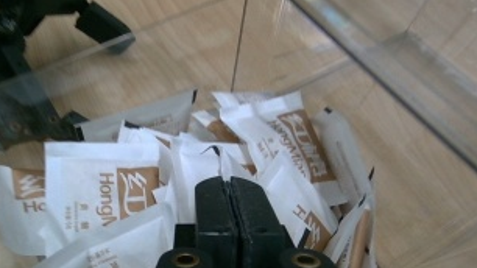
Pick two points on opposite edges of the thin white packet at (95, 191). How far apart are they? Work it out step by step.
Physical size ≈ 4.3 cm
Edge pixels: (47, 191), (151, 191)
Size in pixels = 151 − 47 = 104 px
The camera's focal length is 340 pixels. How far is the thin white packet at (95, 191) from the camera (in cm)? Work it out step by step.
Depth = focal length × physical size / size in pixels = 340 × 4.3 / 104 = 14.1 cm
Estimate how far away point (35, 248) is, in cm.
13.5
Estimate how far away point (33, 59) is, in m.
0.270
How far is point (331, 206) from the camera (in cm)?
15.9
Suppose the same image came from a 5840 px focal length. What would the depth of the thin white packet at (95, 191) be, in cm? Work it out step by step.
Depth = focal length × physical size / size in pixels = 5840 × 4.3 / 104 = 241.5 cm
